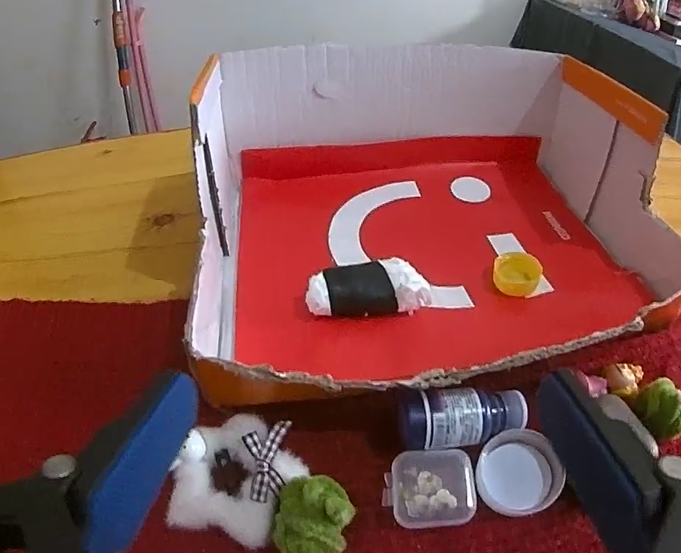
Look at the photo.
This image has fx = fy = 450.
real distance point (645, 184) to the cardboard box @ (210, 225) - 276 millimetres
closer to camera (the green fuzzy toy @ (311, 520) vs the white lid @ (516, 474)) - the green fuzzy toy
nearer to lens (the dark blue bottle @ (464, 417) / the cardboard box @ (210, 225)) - the dark blue bottle
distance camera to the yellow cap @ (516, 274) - 263 millimetres
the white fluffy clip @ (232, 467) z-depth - 177 millimetres
